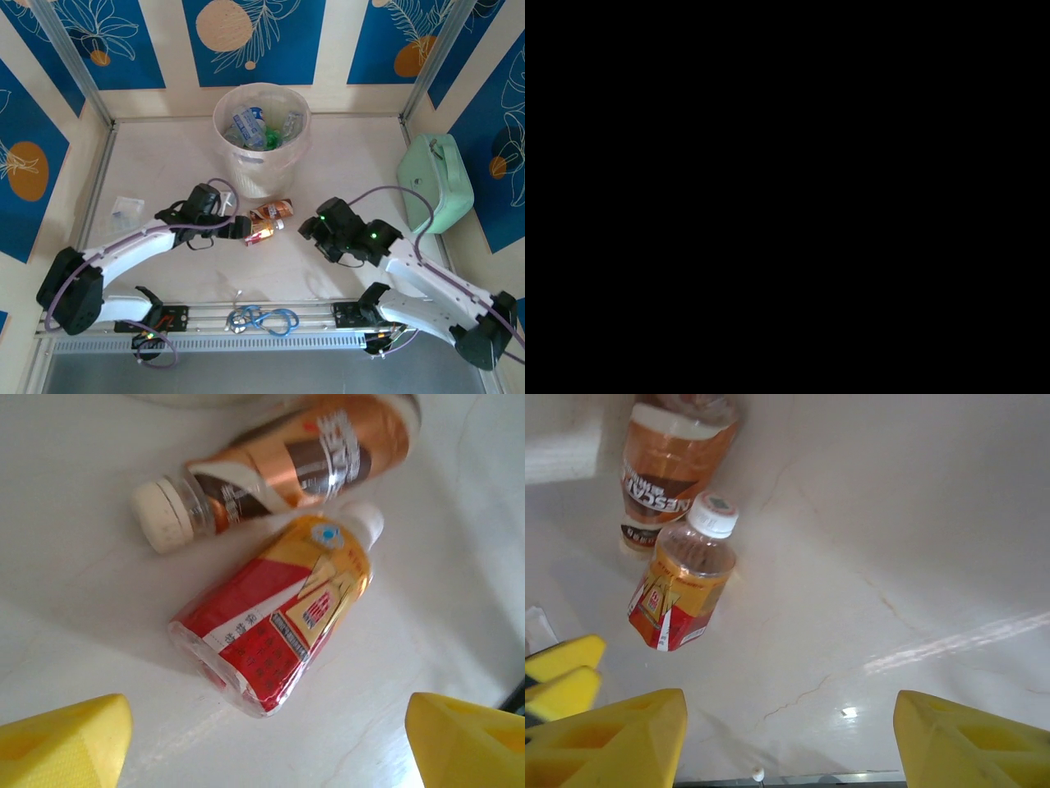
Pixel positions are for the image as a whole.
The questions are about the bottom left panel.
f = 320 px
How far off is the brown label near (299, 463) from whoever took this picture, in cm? Around 15.4 cm
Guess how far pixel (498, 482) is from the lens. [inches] Around 13.8 in
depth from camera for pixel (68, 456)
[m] Around 0.149 m
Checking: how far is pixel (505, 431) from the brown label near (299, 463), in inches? Around 13.9 in
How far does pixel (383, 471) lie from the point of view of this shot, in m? Around 0.188 m
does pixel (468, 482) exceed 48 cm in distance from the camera No
